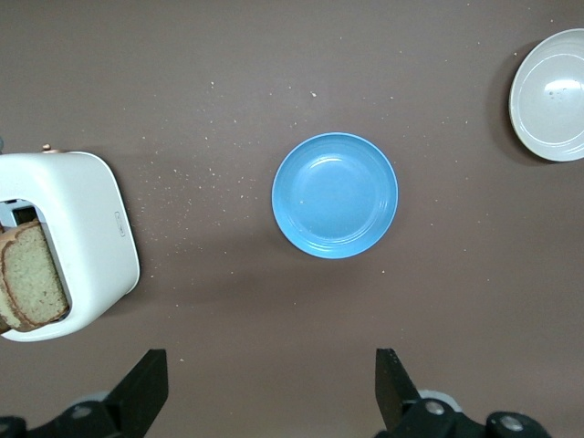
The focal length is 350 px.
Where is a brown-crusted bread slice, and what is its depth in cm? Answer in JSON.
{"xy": [33, 300], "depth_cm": 36.6}
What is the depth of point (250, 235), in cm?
57.7
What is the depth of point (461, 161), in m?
0.578
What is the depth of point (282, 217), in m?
0.558
